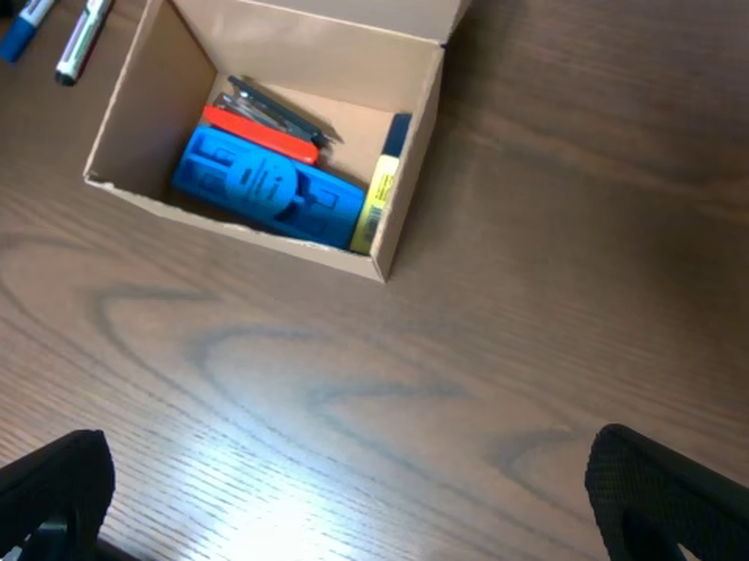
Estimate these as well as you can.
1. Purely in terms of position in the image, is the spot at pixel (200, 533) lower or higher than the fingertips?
lower
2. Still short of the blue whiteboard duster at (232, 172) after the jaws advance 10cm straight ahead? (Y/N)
Y
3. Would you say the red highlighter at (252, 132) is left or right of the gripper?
left
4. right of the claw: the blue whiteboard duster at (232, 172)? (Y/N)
N
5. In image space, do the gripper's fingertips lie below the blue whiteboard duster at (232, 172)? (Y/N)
Y
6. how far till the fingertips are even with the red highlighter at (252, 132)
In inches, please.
12.7in
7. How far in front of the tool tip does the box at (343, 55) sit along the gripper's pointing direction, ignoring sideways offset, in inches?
11.7in
